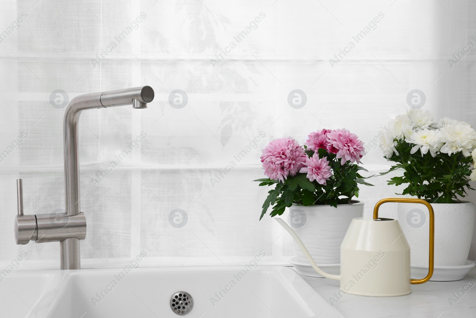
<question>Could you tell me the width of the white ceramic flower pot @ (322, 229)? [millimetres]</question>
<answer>Just about 150 millimetres.</answer>
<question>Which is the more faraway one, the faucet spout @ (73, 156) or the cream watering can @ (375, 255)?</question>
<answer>The faucet spout is further away.</answer>
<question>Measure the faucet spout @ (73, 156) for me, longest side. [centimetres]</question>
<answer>Around 33.8 centimetres long.</answer>
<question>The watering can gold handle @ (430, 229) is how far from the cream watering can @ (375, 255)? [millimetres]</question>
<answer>approx 118 millimetres</answer>
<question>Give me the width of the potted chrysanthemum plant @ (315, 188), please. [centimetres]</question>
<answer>18.8 centimetres or so.</answer>
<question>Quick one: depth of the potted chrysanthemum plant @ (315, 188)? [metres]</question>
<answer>Looks like 1.074 metres.</answer>
